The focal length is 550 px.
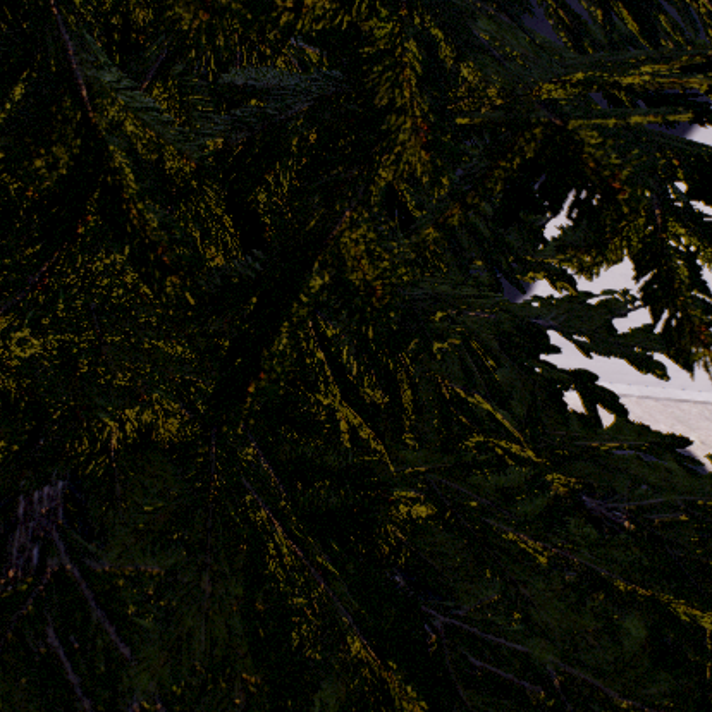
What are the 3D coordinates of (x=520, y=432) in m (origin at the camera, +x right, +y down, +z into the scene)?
(0.61, 0.28, 2.17)

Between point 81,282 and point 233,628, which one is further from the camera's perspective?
point 81,282

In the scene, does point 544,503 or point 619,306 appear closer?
point 544,503

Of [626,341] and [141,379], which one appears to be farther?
[626,341]

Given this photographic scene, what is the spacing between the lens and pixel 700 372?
8438 mm

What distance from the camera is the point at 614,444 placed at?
7.87 ft

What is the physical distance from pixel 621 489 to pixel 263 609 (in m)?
1.67

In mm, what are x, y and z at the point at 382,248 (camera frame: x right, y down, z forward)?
(32, -140, 704)

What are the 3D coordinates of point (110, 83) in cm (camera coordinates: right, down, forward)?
(-37, -41, 78)

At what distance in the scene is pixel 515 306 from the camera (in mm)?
3555

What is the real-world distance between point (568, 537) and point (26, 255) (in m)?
1.41

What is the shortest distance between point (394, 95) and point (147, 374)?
0.67 metres

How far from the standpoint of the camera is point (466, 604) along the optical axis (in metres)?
1.12

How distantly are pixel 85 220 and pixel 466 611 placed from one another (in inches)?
38.8

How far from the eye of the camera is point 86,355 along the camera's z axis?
1014mm

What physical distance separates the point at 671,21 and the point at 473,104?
4.28 feet

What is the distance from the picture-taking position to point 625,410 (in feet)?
9.10

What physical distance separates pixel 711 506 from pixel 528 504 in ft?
3.12

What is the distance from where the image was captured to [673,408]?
27.1 ft

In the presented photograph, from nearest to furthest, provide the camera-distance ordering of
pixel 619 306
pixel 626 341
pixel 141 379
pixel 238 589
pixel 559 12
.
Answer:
pixel 238 589 < pixel 141 379 < pixel 559 12 < pixel 626 341 < pixel 619 306

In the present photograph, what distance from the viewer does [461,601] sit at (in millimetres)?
1126

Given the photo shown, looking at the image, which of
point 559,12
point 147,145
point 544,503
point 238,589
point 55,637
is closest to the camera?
point 55,637

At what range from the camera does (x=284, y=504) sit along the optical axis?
1.04 m
